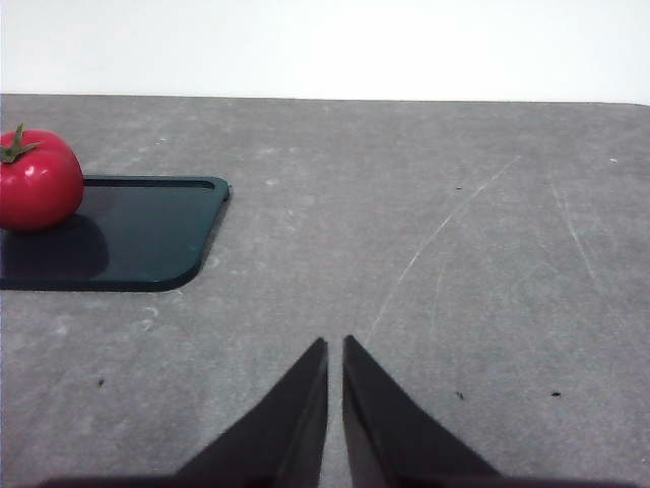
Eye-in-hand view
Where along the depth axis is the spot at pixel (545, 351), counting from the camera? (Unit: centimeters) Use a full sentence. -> The estimated depth of the spot at pixel (545, 351) from the camera is 28.0 cm.
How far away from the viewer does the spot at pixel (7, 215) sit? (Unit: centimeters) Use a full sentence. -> The spot at pixel (7, 215) lies at roughly 33.7 cm from the camera.
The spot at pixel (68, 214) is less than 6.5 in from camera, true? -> no
